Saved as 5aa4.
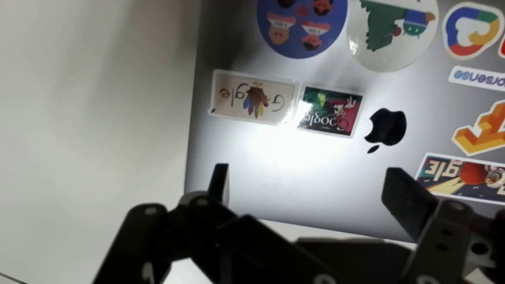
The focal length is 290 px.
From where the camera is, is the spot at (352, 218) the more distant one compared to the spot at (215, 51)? yes
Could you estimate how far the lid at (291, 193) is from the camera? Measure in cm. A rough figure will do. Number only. 27
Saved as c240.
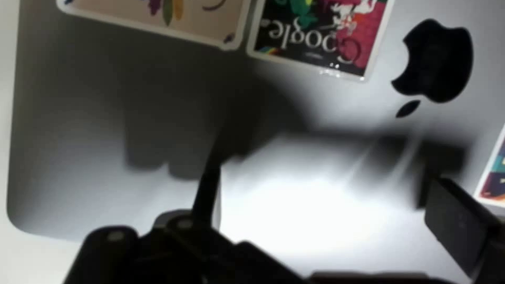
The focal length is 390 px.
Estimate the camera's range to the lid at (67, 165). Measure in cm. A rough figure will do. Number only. 16
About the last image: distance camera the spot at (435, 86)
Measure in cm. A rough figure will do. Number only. 16
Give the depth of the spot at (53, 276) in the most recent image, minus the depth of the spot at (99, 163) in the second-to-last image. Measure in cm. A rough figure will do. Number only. -6
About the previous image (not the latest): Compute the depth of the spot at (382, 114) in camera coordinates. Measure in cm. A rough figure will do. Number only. 24
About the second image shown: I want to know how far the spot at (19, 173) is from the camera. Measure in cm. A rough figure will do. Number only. 16
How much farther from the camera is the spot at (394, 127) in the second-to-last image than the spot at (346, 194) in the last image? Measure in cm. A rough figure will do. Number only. 7
